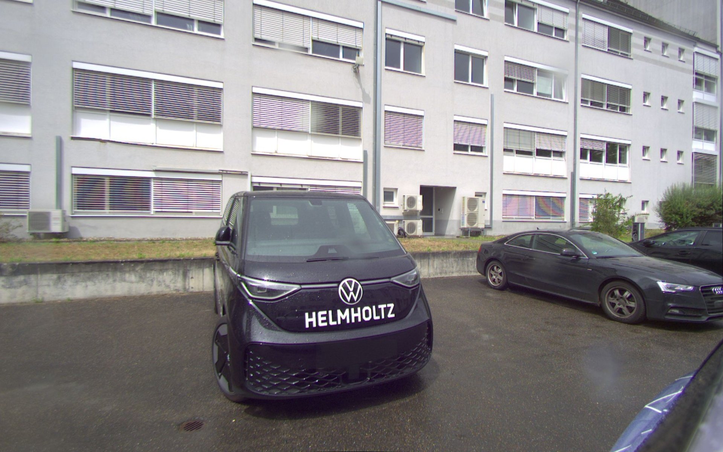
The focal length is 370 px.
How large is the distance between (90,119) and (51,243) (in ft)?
12.6

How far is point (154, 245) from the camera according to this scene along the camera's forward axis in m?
10.3

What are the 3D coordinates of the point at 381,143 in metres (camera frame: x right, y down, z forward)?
(1.01, -3.04, 15.14)

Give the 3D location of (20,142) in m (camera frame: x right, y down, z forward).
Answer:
(-9.69, -2.19, 10.79)

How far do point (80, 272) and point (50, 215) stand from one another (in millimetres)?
5417

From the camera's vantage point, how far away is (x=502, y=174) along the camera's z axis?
1753cm

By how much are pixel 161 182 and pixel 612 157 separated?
24.6 meters

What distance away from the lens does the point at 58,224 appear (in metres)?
10.7

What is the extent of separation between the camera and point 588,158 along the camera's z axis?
20.0 meters

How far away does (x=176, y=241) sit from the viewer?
36.5 feet

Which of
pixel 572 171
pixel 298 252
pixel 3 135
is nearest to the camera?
pixel 298 252

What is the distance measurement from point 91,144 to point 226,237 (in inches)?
405

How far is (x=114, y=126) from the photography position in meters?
11.8

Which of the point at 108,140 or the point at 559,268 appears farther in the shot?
the point at 108,140

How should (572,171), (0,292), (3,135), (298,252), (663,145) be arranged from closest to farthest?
(298,252), (0,292), (3,135), (572,171), (663,145)

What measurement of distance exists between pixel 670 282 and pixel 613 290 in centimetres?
74

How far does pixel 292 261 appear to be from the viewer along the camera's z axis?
330 centimetres

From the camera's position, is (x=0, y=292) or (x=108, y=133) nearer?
(x=0, y=292)

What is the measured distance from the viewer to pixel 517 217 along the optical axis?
59.2 feet

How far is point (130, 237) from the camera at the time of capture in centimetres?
1184

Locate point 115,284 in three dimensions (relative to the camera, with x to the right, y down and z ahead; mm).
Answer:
(-4530, 1138, 7027)

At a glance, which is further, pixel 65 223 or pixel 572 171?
pixel 572 171

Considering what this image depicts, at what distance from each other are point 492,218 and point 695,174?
53.7ft
